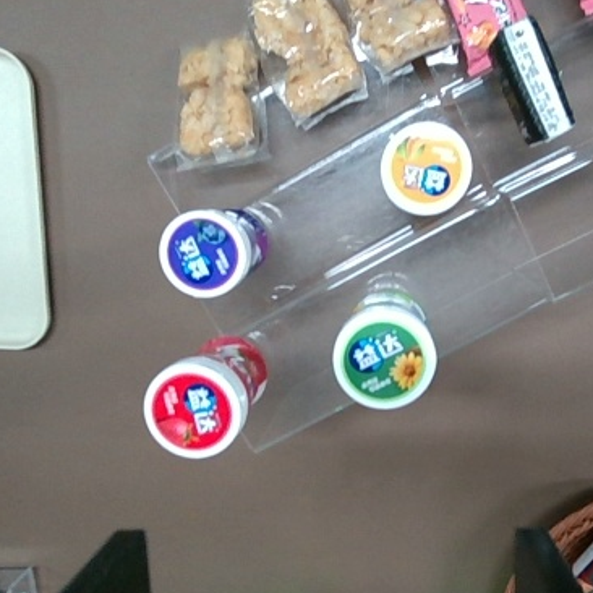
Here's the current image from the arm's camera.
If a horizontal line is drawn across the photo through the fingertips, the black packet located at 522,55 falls above it.
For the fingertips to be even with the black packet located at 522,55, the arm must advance 10.0 inches.
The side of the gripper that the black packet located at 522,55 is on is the right.
